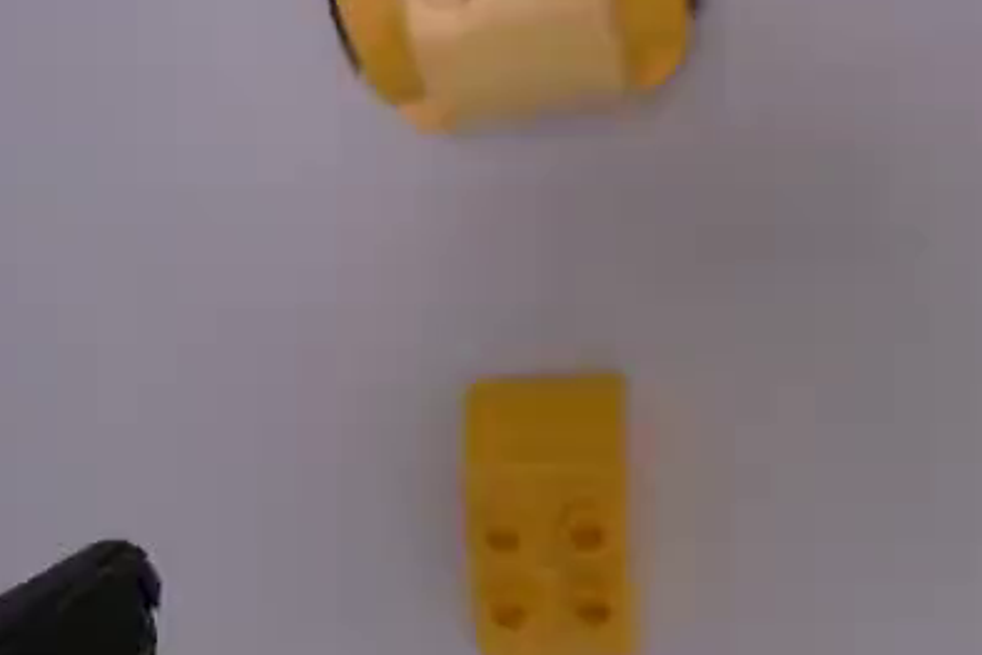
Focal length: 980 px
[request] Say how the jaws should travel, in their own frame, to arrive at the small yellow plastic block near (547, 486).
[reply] 13 millimeters to the left / 40 millimeters down / 63 millimeters forward
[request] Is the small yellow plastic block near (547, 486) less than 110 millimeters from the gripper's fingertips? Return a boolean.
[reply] true
